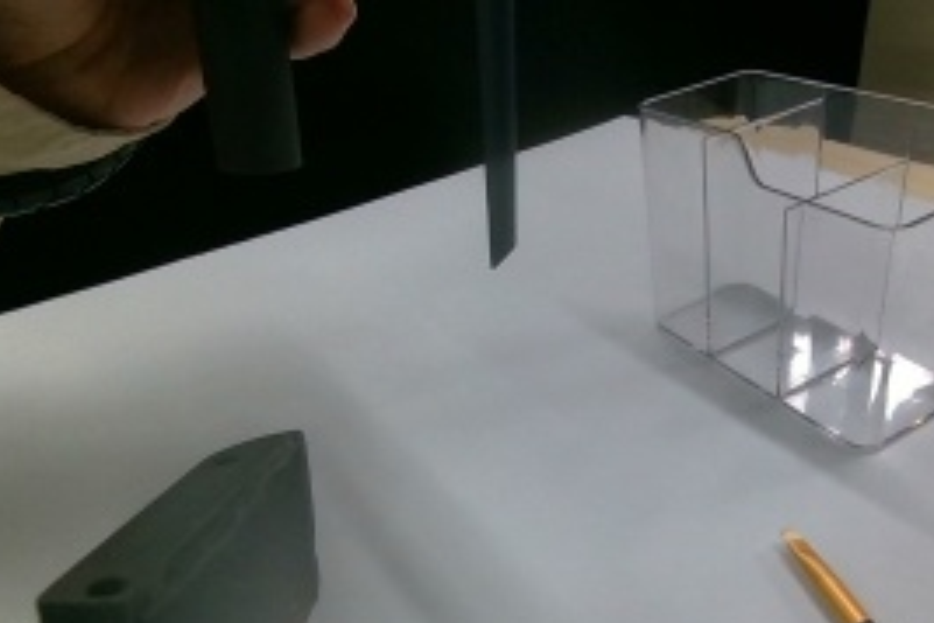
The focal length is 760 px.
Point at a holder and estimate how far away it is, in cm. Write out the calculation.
Pixel: (771, 250)
Opposite edges: (779, 395), (839, 90)
Size in the image = √((839 − 779)² + (395 − 90)²) = 311 px
Real size ≈ 11.5 cm
Distance = focal length × real size ÷ size in the image = 760 × 11.5 ÷ 311 = 28.1 cm
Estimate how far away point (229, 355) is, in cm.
38.7
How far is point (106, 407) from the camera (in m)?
0.364
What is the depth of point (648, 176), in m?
0.308
